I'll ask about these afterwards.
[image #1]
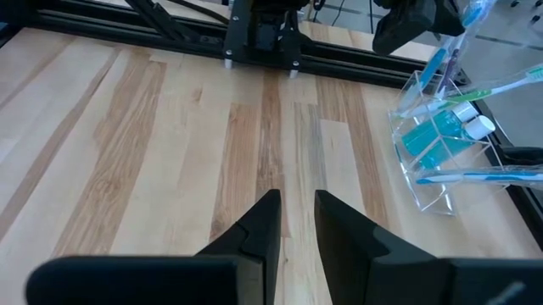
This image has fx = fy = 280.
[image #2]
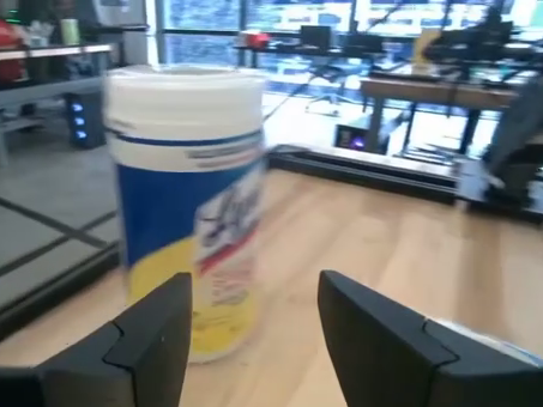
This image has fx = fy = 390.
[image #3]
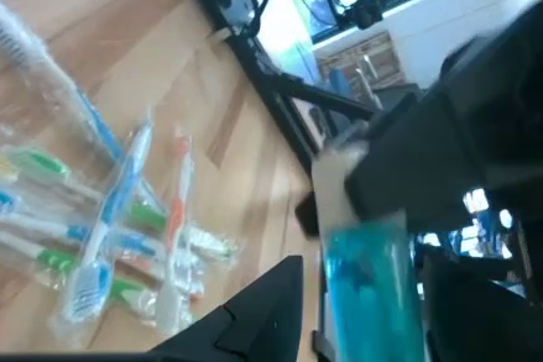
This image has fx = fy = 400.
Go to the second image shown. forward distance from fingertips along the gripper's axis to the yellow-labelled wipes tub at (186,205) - 13.1 centimeters
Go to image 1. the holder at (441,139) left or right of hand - right
